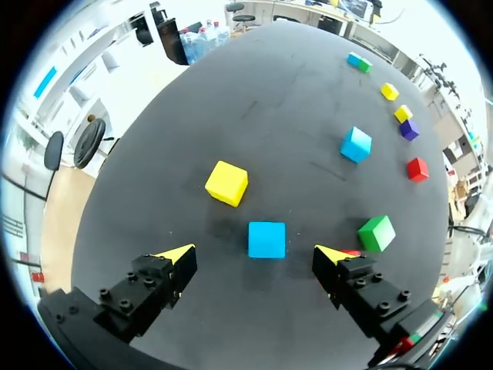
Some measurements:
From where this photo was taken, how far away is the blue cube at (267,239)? 12.9 centimeters
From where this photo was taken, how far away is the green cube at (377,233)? 12.8 centimeters
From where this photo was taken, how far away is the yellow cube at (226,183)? 14.3 centimeters
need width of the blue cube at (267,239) 3.1 centimeters
